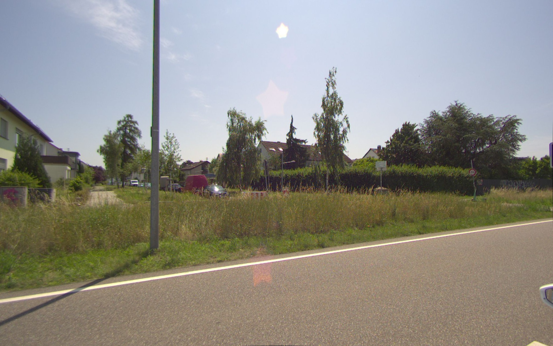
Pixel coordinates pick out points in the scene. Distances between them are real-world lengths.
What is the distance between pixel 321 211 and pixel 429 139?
132 feet

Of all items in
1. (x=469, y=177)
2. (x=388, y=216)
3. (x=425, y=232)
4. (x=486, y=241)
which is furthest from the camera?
(x=469, y=177)

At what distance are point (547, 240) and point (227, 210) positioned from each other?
800 centimetres

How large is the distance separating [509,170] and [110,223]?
151 ft

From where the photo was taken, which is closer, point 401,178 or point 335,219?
point 335,219

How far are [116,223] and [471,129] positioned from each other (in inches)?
1649

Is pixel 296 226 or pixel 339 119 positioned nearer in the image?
pixel 296 226

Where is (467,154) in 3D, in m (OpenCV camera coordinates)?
(25.83, -2.67, 38.78)

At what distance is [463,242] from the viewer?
6659mm

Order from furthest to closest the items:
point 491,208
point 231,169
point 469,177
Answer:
point 231,169 → point 469,177 → point 491,208

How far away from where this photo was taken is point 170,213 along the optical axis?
265 inches

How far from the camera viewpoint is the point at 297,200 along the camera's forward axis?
8.09m

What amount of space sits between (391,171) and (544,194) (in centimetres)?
1216

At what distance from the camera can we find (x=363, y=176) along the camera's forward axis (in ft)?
103

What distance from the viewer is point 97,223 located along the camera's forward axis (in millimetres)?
6027

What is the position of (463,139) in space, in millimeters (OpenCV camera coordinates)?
(24214, -4491, 37195)

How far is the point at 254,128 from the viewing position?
41.0 metres

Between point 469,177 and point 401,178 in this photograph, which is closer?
point 401,178

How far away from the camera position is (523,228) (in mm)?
8787

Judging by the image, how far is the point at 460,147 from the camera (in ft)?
145

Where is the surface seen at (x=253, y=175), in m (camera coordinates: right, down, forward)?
(-3.73, 0.00, 41.78)

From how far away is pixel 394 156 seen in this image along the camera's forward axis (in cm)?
4455

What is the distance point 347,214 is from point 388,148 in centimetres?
3931
